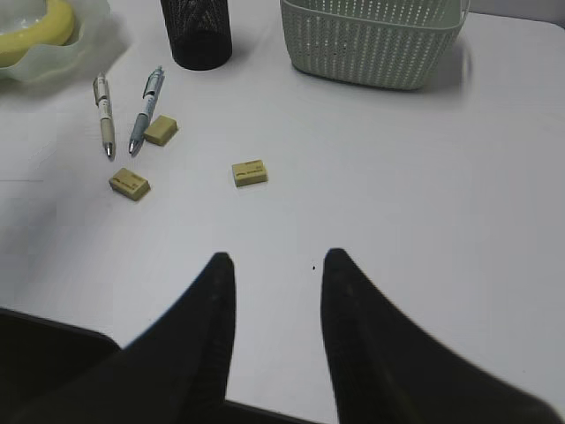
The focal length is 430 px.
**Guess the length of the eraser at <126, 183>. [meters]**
Approximately 0.035 m.

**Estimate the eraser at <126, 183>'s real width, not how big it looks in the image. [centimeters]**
Looks like 2.2 cm.

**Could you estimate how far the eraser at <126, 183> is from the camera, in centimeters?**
41.3 cm from the camera.

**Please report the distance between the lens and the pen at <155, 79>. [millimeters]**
Looks like 513 mm.

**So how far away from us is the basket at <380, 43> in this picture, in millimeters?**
Estimated at 462 mm.

